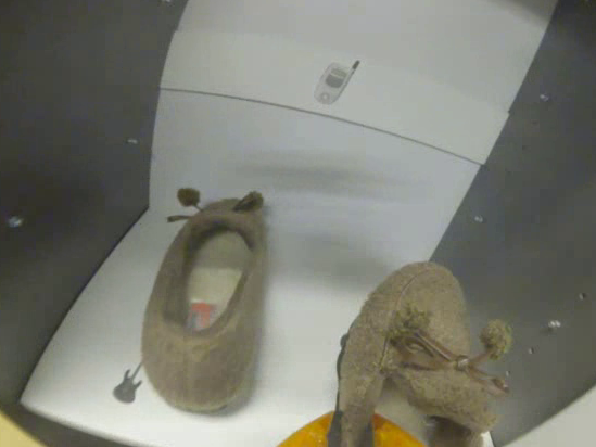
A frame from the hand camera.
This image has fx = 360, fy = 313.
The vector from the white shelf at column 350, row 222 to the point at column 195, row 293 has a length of 211 millimeters.
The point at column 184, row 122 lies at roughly 348 millimeters from the camera.
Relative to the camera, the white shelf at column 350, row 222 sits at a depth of 399 millimeters.
